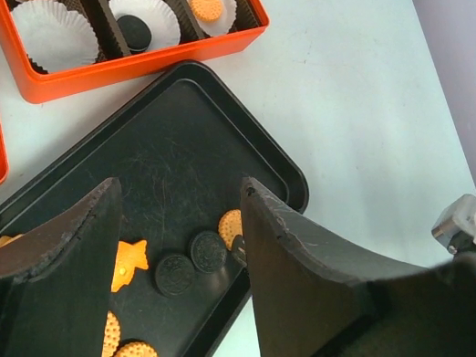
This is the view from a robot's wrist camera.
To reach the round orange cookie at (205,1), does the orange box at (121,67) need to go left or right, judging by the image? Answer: Right
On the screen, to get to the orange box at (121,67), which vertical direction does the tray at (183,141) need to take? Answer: Up
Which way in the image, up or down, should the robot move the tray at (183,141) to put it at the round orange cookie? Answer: Up
